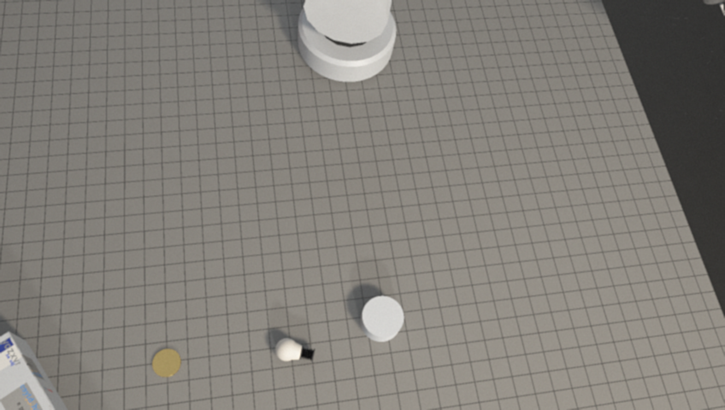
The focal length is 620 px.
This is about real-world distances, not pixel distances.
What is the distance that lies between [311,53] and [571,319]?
1.240 feet

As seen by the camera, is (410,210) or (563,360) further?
(410,210)

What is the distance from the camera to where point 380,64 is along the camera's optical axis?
674mm

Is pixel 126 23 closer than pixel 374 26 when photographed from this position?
No

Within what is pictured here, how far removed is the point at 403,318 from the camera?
558 mm

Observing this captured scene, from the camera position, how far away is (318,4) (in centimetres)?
58.7

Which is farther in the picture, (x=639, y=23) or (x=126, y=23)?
(x=639, y=23)

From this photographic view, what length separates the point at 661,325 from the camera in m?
0.602

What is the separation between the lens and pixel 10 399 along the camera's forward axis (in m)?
0.478

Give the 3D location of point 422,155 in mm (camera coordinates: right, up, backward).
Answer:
(64, 53, -653)

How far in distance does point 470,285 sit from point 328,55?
0.278 m

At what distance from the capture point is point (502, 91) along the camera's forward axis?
69.8 cm

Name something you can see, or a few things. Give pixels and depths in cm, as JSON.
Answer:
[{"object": "coin", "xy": [166, 362], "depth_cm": 53.7}, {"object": "bulb", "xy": [292, 350], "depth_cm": 53.7}, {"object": "cap", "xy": [381, 319], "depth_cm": 55.6}]

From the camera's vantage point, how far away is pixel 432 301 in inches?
23.13

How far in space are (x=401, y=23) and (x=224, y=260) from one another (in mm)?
348

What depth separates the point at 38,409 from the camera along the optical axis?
47.7 centimetres

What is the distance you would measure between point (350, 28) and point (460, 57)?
160 mm

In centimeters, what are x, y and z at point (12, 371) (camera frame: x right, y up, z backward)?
(-27.6, -13.1, -48.6)
